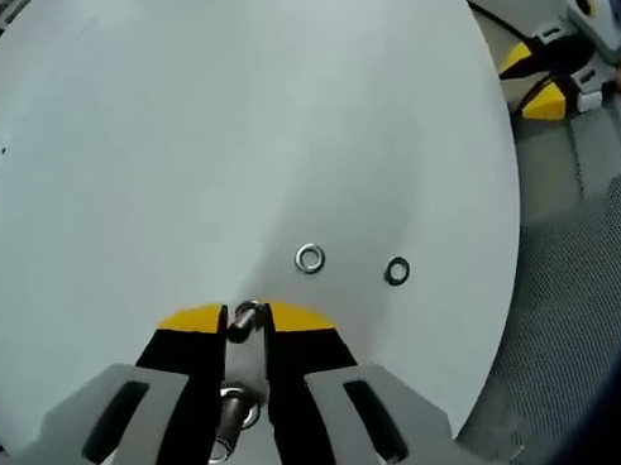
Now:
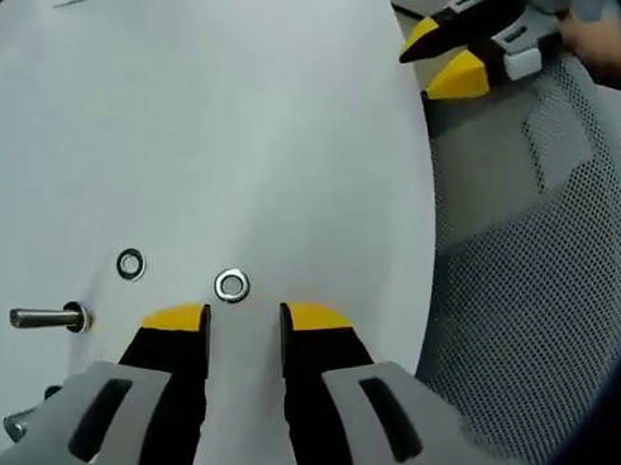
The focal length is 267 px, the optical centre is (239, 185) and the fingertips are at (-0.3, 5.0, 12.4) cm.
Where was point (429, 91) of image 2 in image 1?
[524, 112]
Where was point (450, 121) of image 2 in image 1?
[527, 128]
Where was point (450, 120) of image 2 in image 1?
[527, 126]
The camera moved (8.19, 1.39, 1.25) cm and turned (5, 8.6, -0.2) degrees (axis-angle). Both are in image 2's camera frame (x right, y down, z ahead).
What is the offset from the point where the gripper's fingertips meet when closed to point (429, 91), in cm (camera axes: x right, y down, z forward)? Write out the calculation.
In image 1: (524, 112)
Lens distortion: too large to triangulate
Depth: about 14.0 cm
Right of the camera: about 13.0 cm
Down from the camera: about -6.5 cm
From the fingertips = (right, down, depth) - fingertips = (13.0, -6.5, 14.0) - (-0.3, 5.0, 12.4) = (13.3, -11.5, 1.6) cm
If I closed now, would that point be between the fingertips? no
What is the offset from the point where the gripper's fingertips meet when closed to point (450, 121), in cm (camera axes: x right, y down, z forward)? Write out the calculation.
In image 1: (527, 128)
Lens distortion: too large to triangulate
Depth: about 17.7 cm
Right of the camera: about 18.8 cm
Down from the camera: about -5.7 cm
From the fingertips = (right, down, depth) - fingertips = (18.8, -5.7, 17.7) - (-0.3, 5.0, 12.4) = (19.1, -10.7, 5.3) cm
If I closed now, would that point be between the fingertips? no
